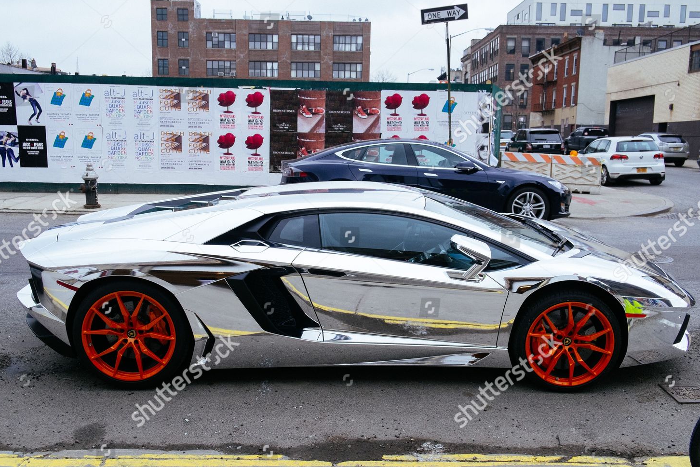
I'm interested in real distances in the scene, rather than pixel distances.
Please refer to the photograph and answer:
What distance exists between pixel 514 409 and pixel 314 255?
1628 millimetres

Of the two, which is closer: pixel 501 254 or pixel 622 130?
pixel 501 254

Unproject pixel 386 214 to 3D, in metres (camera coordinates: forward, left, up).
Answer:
(3.96, -0.25, 0.13)

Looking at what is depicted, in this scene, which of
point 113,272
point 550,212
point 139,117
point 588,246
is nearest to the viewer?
point 113,272

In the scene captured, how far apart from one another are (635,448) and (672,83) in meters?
41.0

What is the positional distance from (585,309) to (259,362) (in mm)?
2196

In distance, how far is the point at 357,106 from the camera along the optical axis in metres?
15.4

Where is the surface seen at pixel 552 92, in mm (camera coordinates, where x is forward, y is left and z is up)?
(61206, -21490, 14947)

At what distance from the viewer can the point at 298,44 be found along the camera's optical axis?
72109 mm

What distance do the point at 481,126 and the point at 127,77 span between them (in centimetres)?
932

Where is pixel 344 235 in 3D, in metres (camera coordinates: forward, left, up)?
(3.93, 0.04, -0.01)

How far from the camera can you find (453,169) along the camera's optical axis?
32.4 feet

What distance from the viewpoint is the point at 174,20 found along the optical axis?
73.3m

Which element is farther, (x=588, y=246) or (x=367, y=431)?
(x=588, y=246)

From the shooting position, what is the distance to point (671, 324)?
12.7 ft

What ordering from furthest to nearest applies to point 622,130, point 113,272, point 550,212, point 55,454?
point 622,130, point 550,212, point 113,272, point 55,454

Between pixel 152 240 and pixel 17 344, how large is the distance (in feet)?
6.04

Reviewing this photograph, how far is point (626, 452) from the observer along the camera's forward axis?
3.22m

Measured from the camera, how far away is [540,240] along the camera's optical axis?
432 centimetres

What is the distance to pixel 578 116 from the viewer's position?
5369 centimetres

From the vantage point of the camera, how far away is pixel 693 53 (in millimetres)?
35498

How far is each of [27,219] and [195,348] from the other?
30.8ft

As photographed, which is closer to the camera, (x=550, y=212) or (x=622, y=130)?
(x=550, y=212)
